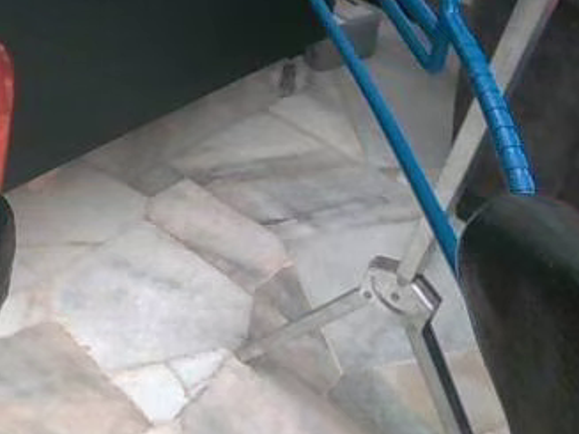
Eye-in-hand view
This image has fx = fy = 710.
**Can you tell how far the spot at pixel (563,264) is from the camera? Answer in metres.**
0.084 m.

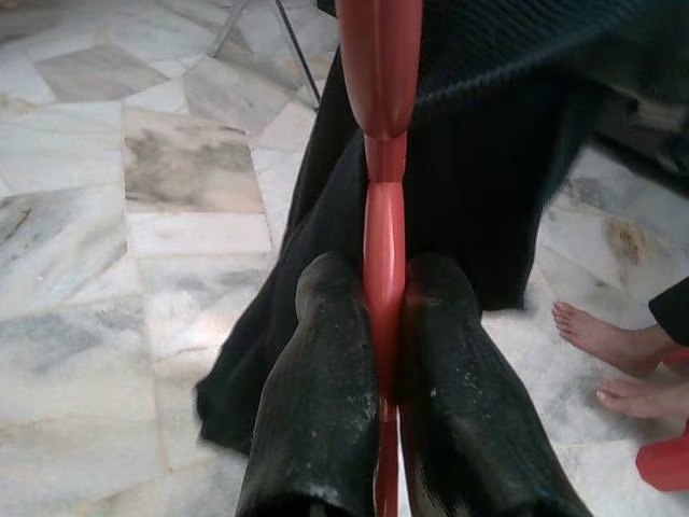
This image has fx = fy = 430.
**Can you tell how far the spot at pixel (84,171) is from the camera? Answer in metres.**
1.002 m.

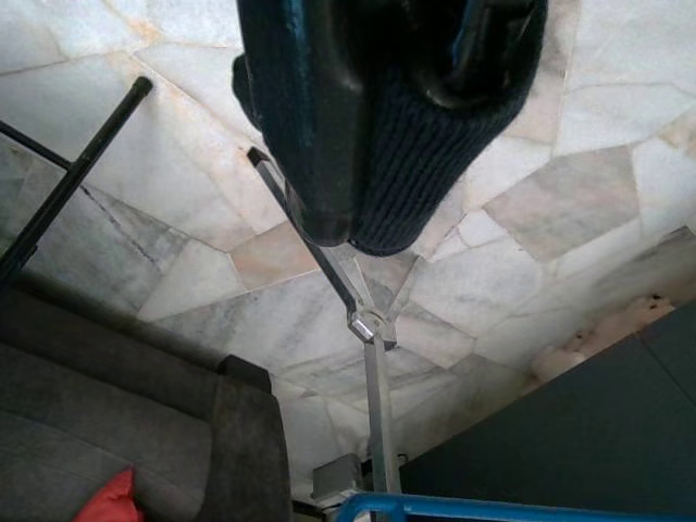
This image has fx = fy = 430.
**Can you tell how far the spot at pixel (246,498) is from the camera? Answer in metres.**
0.825 m.

